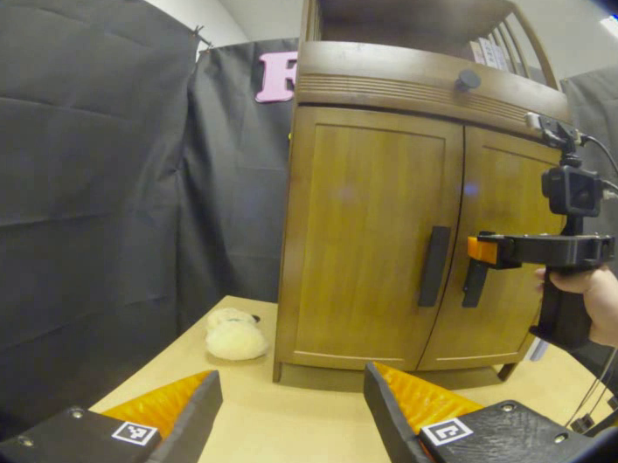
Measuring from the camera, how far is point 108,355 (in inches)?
33.30

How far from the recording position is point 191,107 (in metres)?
1.25

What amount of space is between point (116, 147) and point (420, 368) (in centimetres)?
129.7

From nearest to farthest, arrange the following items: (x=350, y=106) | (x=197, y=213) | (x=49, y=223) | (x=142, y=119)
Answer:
(x=350, y=106)
(x=49, y=223)
(x=142, y=119)
(x=197, y=213)

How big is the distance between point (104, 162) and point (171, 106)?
511 mm

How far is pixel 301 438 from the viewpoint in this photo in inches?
15.21

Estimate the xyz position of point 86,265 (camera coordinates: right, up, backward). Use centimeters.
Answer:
(-82.1, -14.7, -79.0)

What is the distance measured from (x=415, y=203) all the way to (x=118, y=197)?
104.8 centimetres

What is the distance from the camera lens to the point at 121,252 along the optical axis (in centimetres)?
94.6

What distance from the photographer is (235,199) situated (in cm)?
132.3

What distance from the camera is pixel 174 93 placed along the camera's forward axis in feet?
3.67

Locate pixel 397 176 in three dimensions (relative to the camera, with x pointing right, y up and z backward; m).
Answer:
(0.160, 0.111, -0.479)

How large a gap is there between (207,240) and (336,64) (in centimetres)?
114.8

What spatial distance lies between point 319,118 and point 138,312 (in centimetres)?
113.5

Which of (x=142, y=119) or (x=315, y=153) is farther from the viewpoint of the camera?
(x=142, y=119)

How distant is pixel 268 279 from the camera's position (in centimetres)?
139.7

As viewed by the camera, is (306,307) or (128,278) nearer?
(306,307)

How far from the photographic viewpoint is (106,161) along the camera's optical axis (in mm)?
837

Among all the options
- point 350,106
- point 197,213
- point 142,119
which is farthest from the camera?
point 197,213

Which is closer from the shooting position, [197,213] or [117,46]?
[117,46]

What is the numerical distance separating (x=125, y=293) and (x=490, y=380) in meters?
1.34

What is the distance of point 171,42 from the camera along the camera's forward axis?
3.280ft

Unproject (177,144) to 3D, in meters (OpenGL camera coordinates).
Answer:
(-0.639, 0.487, -1.199)
